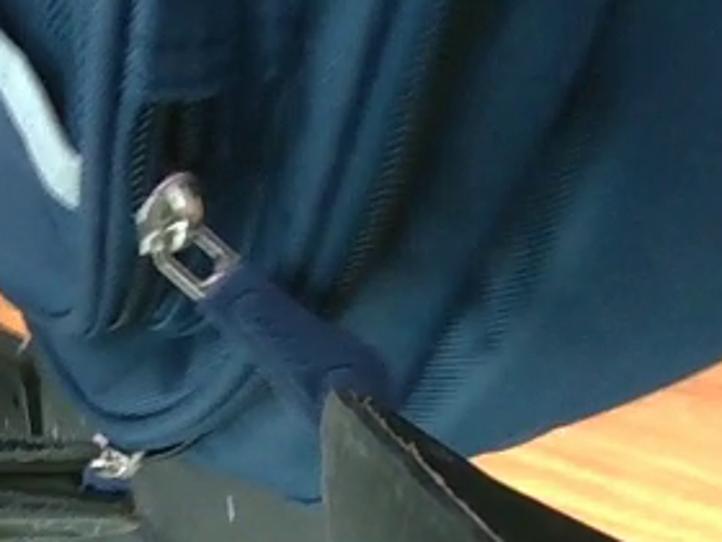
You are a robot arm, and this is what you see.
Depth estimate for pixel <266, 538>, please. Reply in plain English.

0.380 metres from the camera.

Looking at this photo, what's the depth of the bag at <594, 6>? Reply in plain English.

It's roughly 0.149 metres from the lens.

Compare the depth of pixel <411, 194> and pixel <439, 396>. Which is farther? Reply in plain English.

My answer is pixel <439, 396>.

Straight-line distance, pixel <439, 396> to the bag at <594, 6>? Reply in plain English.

0.065 metres

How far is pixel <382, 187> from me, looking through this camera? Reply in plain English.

The camera is 0.152 metres from pixel <382, 187>.

